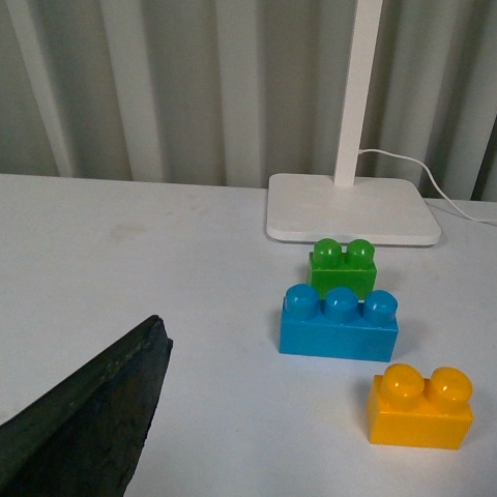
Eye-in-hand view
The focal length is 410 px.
Please report the distance between the lens and the yellow block. I need it in centimeters. Number only. Not visible? Then just say 'skip'.
27.0
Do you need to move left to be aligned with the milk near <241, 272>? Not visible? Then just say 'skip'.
skip
